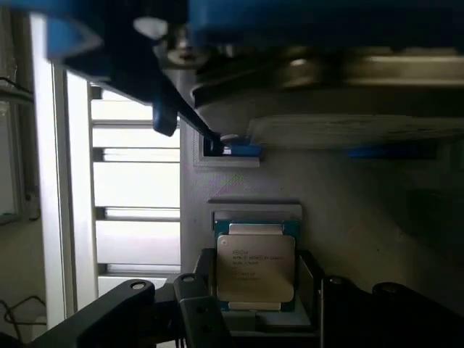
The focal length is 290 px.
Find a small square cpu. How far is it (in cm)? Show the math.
Location: (255, 260)
Edge pixels: (257, 223), (257, 309)
Apparent span = 309 − 223 = 86 px
Actual span ≈ 4.4 cm
Depth = focal length × actual span / apparent span = 290 × 4.4 / 86 = 14.8 cm
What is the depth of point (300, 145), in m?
0.14
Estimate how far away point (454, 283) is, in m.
0.18
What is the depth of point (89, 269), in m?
0.20
